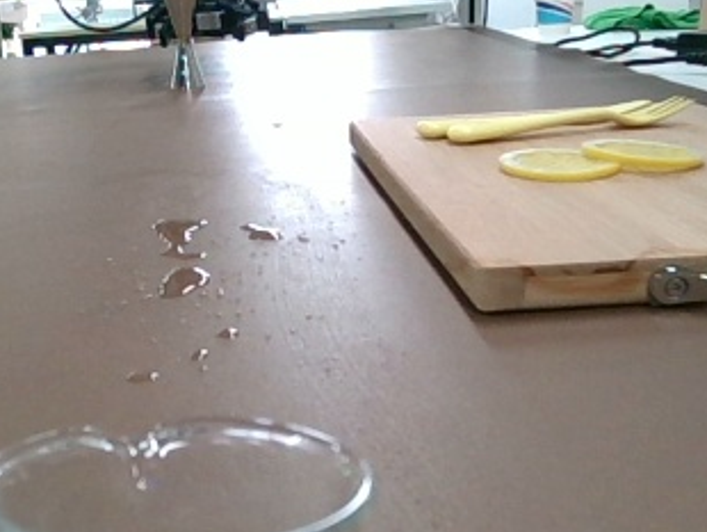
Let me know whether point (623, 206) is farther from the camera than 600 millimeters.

no

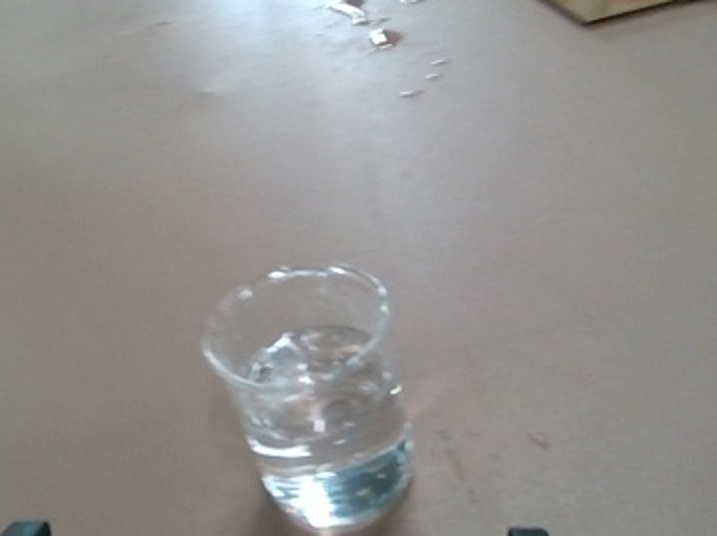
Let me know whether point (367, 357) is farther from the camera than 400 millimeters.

no

